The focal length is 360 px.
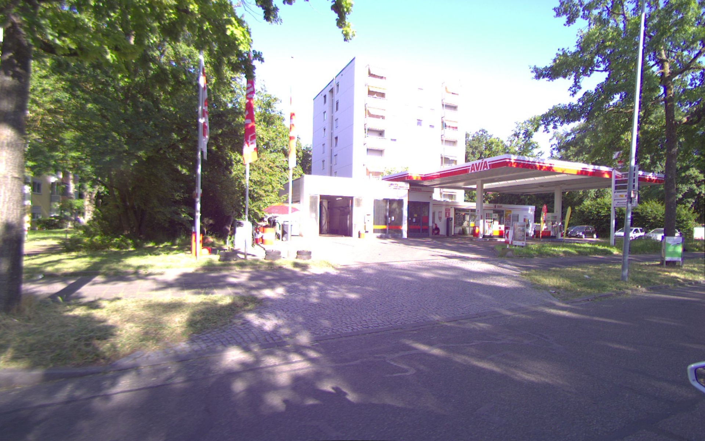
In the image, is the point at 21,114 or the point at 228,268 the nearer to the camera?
the point at 21,114

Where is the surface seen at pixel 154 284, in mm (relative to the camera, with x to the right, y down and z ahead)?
(-4476, 1324, 8047)

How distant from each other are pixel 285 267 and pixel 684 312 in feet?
31.4

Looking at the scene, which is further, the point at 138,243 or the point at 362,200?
the point at 362,200

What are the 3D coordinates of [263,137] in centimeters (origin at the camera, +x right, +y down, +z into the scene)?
(-383, -345, 1517)

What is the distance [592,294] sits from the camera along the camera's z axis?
888cm

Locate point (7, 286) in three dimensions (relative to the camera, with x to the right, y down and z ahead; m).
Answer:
(-4.66, 0.81, 4.84)

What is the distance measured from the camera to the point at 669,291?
30.7 feet

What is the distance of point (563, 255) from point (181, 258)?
1708 centimetres

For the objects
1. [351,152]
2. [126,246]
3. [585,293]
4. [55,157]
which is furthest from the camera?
[351,152]

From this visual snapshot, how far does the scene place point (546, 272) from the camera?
1151cm

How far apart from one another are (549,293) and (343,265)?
643cm

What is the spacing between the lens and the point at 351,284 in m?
9.28

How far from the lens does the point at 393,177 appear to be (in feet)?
102

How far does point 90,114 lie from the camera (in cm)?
1150

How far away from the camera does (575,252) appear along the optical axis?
19.6 meters

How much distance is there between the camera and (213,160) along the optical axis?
1689 centimetres

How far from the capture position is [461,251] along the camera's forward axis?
1816cm

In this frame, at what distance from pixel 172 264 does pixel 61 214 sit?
143 ft

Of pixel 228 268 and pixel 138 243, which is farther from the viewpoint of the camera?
pixel 138 243

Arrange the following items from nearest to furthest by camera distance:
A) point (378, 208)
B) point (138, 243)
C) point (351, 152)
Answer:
point (138, 243) < point (378, 208) < point (351, 152)

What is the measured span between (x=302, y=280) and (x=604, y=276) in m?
8.99

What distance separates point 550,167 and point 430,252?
39.9ft
